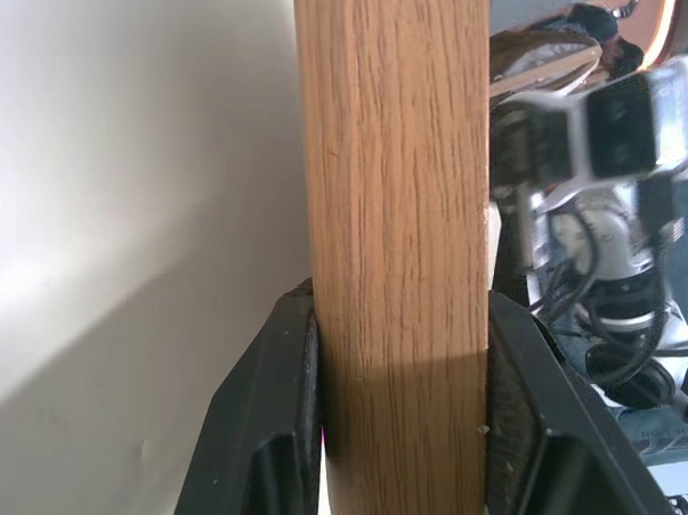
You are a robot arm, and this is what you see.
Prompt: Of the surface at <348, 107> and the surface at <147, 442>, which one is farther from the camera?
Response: the surface at <147, 442>

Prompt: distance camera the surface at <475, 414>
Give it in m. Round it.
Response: 0.07 m

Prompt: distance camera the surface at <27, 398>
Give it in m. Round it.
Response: 0.08 m

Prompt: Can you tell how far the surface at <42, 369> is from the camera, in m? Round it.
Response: 0.09 m

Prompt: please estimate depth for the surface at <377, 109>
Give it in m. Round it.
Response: 0.06 m

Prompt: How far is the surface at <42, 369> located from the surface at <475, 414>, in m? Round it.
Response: 0.08 m

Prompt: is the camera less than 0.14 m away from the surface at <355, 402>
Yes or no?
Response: yes

